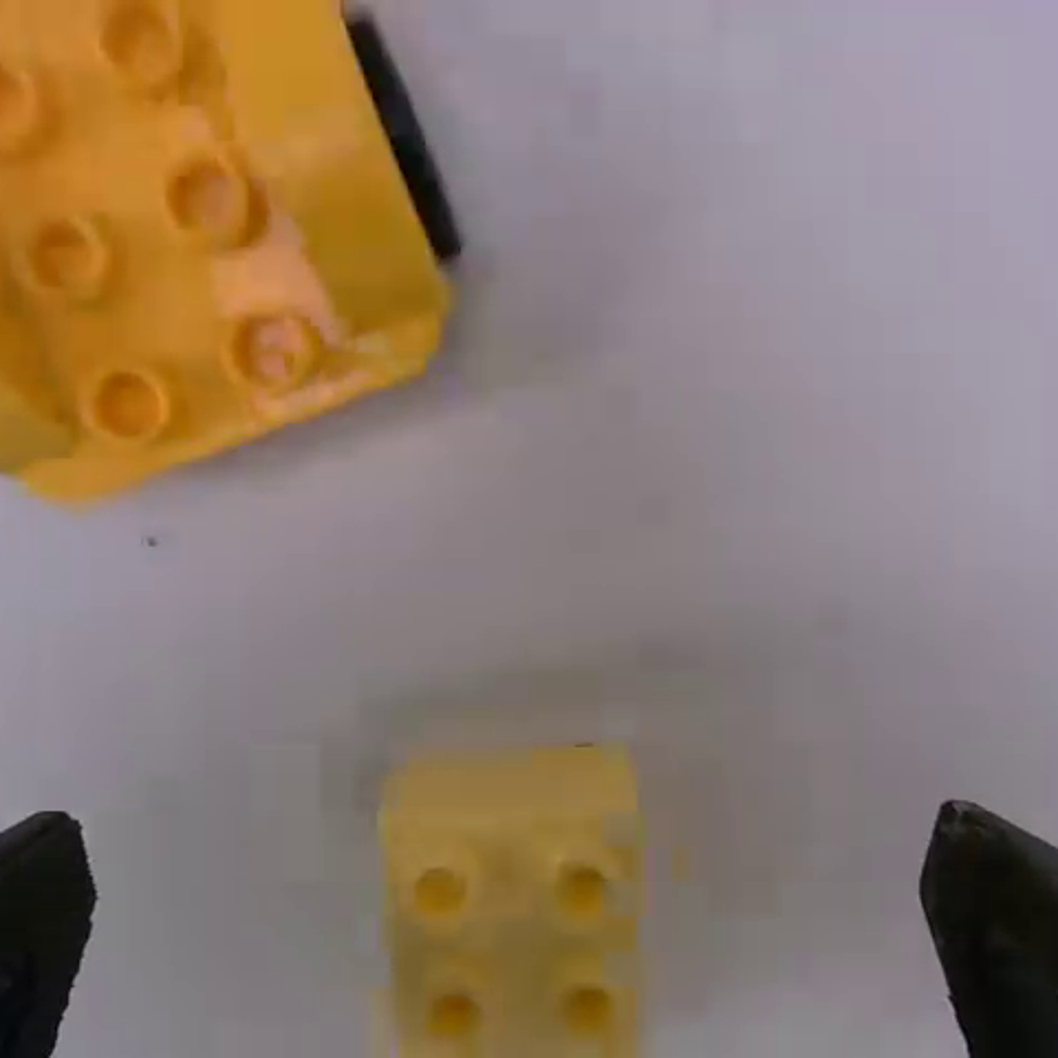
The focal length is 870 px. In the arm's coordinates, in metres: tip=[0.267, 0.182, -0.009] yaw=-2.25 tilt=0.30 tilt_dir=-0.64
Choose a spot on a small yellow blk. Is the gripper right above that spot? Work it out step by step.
Small yellow blk: at (514, 907)
Going straight down, the gripper lands at: (505, 835)
Error right in the image ≈ 0.001 m
Error up in the image ≈ -0.008 m
Image right, in the arm's axes = (cos(yaw), sin(yaw)) = (cos(-2.25), sin(-2.25)) = (-0.628, -0.778)
Image up, in the arm's axes = (-sin(yaw), cos(yaw)) = (0.778, -0.628)
Move = error right * image right + error up * image up = 0.001 * (-0.628, -0.778) + (-0.008) * (0.778, -0.628) = (-0.007, 0.004) m
Target = tip + move = (0.267, 0.182) + (-0.007, 0.004) = (0.260, 0.186) m
Length of the move = sqrt((-0.007)^2 + 0.004^2) = 0.008 m
Lined up (within 0.02 m)? 0.008 < 0.02, so yes
